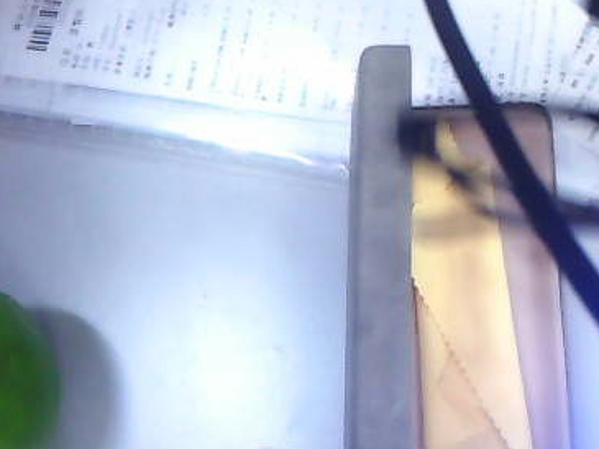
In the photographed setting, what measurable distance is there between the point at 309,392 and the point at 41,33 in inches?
7.99

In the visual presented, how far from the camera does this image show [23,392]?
0.26 metres

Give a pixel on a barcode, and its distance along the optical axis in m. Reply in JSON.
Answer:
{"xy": [48, 0], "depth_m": 0.351}

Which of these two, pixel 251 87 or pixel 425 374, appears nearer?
pixel 425 374

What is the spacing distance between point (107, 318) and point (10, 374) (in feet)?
0.20

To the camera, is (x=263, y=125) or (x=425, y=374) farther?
(x=263, y=125)

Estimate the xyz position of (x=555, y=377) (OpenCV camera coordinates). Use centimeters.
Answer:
(9.6, 5.7, 27.9)

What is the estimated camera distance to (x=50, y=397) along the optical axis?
0.893ft

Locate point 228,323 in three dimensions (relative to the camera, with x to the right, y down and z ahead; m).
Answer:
(-0.028, 0.040, 0.307)

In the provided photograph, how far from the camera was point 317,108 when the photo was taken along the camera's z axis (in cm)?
31.8

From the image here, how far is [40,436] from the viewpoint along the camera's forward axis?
0.880 ft

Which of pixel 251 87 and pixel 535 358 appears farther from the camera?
pixel 251 87

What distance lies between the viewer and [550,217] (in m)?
0.29

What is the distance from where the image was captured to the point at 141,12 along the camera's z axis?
34.1 cm

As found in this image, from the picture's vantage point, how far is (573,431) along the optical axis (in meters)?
0.28

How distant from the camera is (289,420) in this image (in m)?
0.29

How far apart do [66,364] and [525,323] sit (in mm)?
184

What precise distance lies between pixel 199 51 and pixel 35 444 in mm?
171
